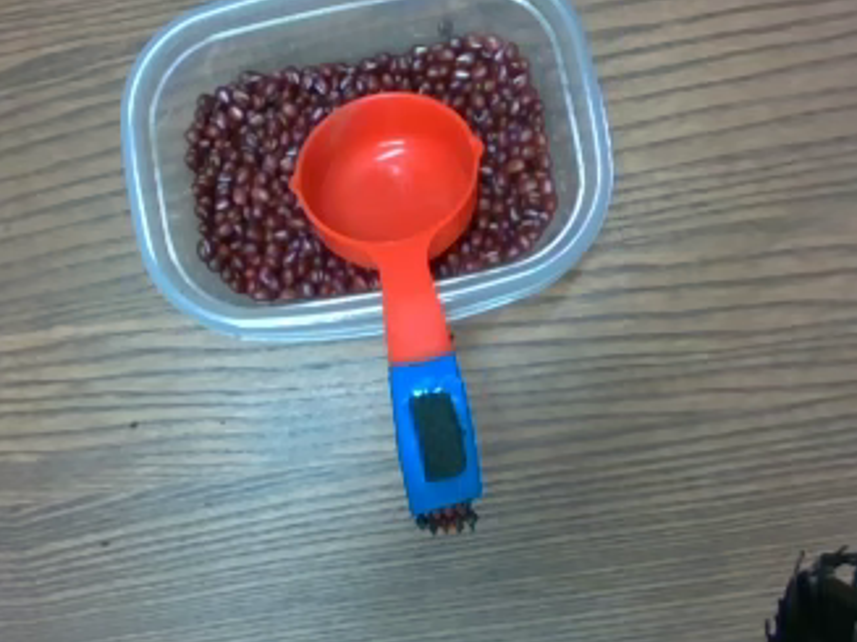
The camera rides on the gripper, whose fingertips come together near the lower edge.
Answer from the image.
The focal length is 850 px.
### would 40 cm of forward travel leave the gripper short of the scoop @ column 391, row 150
No

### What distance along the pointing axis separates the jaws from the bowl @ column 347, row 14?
Roughly 9 in

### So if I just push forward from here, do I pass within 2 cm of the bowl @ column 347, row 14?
No

